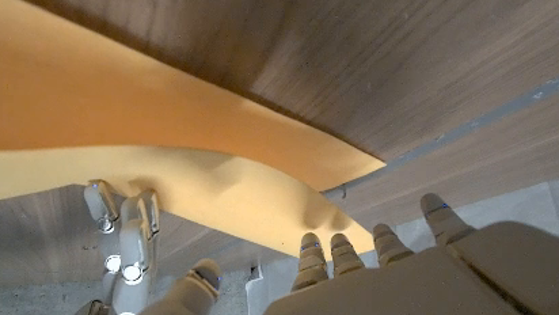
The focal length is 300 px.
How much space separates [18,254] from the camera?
41.1 centimetres

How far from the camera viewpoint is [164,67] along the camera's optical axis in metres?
0.13

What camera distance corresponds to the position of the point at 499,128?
215mm

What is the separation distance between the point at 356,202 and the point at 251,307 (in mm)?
716

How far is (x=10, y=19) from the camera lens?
0.360ft

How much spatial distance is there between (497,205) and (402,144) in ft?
0.88

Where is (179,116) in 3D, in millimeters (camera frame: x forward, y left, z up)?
(161, 50, 18)

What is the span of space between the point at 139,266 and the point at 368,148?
0.17m

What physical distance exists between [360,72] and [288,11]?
5.0cm

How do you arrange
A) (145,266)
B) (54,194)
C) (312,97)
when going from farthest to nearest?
(54,194), (145,266), (312,97)

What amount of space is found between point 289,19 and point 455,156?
207 mm

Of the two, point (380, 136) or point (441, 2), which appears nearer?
point (441, 2)

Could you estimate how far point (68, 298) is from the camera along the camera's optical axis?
2.591 feet

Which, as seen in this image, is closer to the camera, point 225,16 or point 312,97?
point 225,16

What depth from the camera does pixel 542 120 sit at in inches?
8.25

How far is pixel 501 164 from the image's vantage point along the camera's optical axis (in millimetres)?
285

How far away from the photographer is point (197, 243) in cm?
47.1

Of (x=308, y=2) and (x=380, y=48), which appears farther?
(x=380, y=48)

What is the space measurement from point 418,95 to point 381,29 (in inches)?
2.30

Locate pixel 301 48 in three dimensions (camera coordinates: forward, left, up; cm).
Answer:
(13.2, -1.0, 4.1)

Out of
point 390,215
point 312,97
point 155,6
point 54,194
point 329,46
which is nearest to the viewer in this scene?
point 155,6

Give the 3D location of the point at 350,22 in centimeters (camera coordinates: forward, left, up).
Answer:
(12.2, -2.8, 4.8)

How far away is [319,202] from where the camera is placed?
14.7 centimetres
